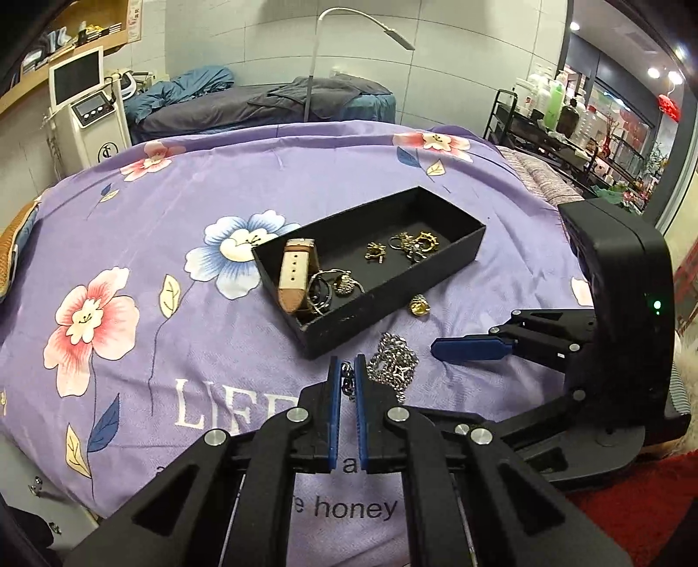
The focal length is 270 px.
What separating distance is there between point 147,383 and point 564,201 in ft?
2.19

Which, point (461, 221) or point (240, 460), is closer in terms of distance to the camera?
point (240, 460)

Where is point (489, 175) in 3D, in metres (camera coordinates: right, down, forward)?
(0.233, -0.198, 0.367)

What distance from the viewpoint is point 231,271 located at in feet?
0.80

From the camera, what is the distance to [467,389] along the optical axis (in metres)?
0.17

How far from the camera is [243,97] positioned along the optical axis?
86.6 cm

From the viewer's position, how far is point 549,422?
0.08 meters

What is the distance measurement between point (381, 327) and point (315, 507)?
0.14m

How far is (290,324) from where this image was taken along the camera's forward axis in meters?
0.19

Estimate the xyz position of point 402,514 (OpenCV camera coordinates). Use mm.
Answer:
(32, 129, 115)

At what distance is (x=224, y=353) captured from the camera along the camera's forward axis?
18.2cm

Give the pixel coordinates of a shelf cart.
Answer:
[549,127]

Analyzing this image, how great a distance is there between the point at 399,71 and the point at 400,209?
1.34m

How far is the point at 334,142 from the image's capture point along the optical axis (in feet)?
1.44

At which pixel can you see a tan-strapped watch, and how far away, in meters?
(295, 269), 0.170 meters

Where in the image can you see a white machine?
(89, 109)

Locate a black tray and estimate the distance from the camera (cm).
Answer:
(395, 291), 19.4 cm

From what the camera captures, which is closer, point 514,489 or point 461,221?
point 514,489

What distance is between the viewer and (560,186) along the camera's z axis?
0.40 m

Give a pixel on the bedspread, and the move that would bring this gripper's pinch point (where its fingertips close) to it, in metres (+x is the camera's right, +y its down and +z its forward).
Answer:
[130, 217], offset (-0.337, -0.155, 0.168)

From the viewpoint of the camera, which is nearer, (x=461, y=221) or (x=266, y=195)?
(x=461, y=221)

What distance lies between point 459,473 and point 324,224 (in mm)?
214
